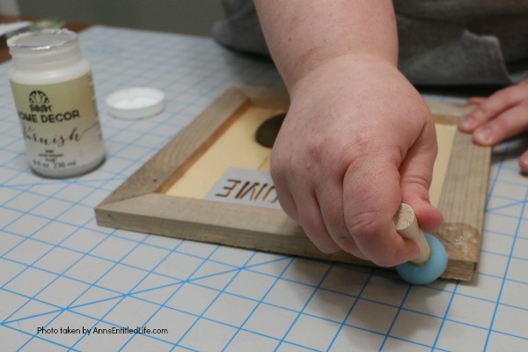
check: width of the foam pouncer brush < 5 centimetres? Yes
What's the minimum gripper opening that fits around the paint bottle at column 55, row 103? ~5.7 centimetres
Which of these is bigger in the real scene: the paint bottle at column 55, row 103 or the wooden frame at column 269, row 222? The wooden frame
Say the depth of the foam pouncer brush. ~59.0 centimetres
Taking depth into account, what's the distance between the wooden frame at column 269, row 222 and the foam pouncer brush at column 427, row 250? ~11.7 centimetres
